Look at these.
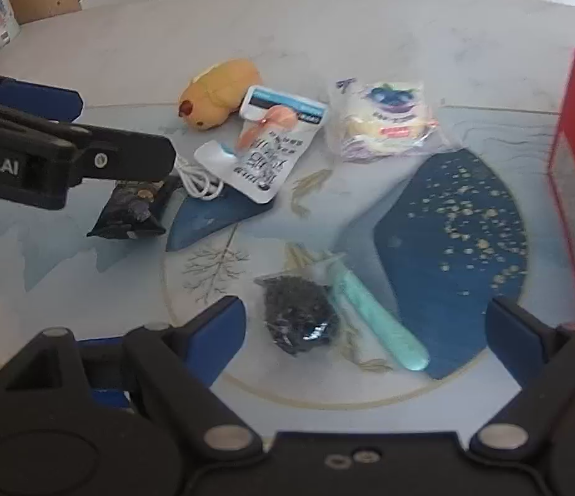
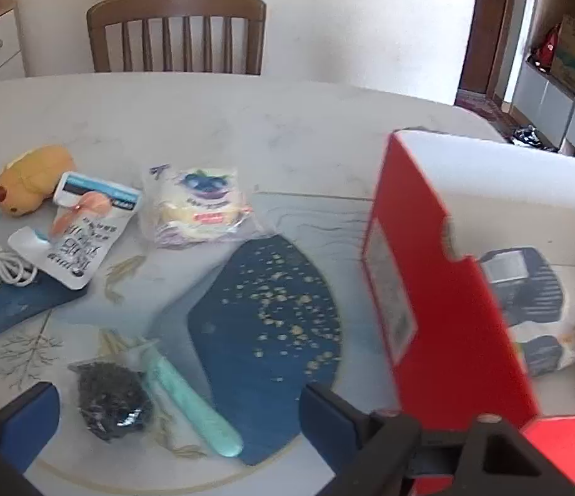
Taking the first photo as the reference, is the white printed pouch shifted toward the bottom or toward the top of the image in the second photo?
toward the bottom
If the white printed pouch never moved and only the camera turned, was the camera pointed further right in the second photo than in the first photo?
yes
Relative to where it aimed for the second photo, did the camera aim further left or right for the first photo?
left
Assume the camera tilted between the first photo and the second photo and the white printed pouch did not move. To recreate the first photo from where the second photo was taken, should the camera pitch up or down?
down
